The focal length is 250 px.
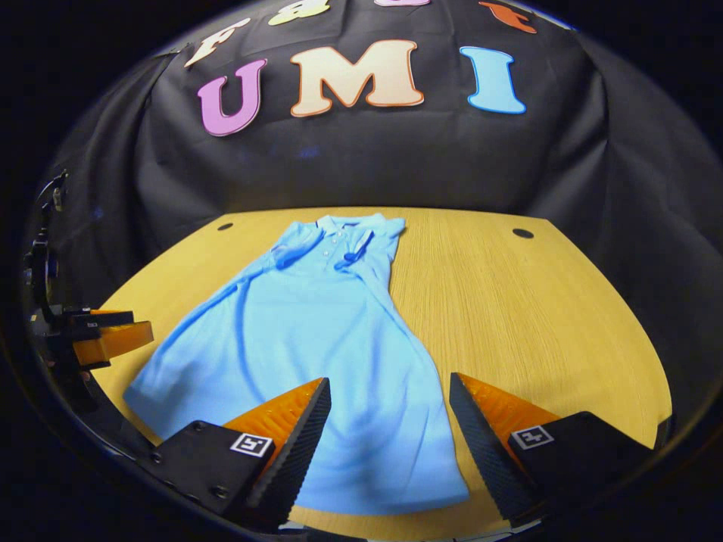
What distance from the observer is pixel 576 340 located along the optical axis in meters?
0.21

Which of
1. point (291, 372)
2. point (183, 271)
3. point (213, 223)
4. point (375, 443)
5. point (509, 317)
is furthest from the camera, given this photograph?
point (213, 223)

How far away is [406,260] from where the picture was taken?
407 millimetres

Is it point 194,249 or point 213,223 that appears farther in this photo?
point 213,223

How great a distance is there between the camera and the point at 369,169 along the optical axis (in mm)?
599

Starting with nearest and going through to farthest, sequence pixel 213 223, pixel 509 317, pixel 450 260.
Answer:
pixel 509 317 → pixel 450 260 → pixel 213 223

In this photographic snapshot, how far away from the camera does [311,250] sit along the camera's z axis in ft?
1.49

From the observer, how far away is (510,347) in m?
0.23

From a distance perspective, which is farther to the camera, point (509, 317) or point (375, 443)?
point (509, 317)

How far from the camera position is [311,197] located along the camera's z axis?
681 mm

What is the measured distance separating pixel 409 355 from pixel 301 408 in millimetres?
167

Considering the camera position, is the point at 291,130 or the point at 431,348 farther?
the point at 291,130

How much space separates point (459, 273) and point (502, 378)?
0.21 metres

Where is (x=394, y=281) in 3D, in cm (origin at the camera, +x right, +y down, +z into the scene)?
(4.9, 1.8, 36.2)

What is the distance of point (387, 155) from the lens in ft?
1.85

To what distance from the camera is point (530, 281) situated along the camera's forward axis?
326 millimetres

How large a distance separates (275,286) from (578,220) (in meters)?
0.89

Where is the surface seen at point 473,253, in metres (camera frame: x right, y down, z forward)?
(0.207, -0.039, 0.413)

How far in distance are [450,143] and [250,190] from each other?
60.6cm

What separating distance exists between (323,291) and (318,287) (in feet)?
0.05

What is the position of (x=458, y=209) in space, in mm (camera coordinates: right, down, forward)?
(269, -201, 624)

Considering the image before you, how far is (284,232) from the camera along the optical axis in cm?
52.9

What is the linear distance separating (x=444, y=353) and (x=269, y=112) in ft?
2.48
